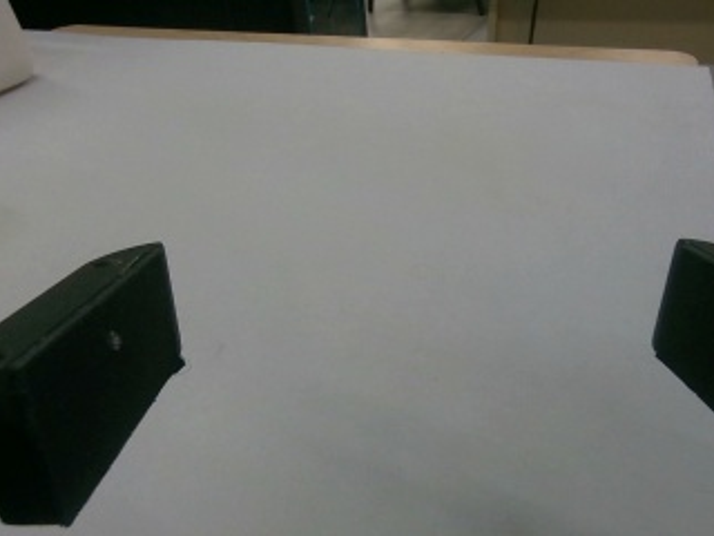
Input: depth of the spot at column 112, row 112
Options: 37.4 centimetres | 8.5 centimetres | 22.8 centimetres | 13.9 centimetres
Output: 37.4 centimetres
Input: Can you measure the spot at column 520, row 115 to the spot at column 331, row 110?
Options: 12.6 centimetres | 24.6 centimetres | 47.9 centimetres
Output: 12.6 centimetres
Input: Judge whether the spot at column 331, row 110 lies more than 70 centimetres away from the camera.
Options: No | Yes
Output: No
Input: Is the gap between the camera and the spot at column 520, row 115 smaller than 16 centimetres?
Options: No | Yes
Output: No
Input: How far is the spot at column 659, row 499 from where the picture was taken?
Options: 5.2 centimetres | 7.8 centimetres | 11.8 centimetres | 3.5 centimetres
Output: 11.8 centimetres
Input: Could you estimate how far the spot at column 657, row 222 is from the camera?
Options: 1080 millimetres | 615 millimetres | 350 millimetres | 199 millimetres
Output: 199 millimetres
